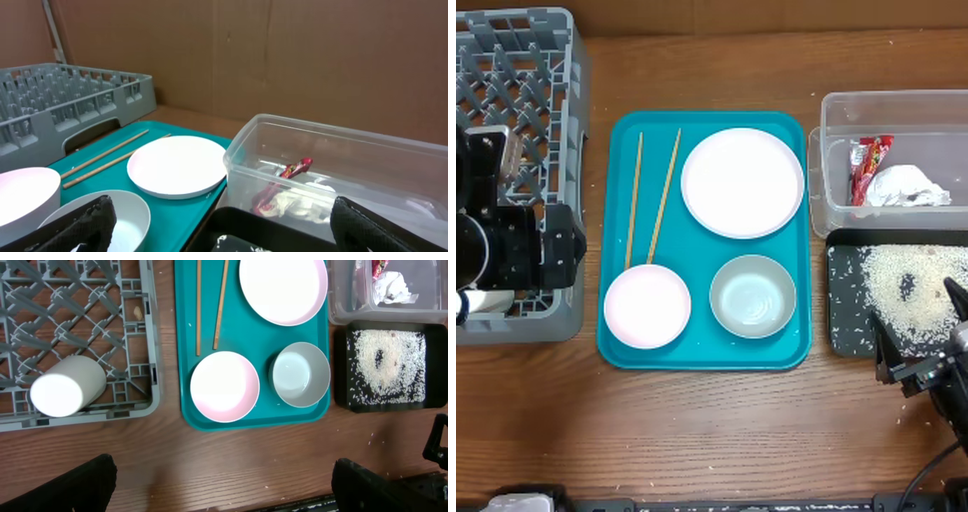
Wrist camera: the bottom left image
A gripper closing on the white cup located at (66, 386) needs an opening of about 6cm.
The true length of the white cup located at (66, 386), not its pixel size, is 10cm.
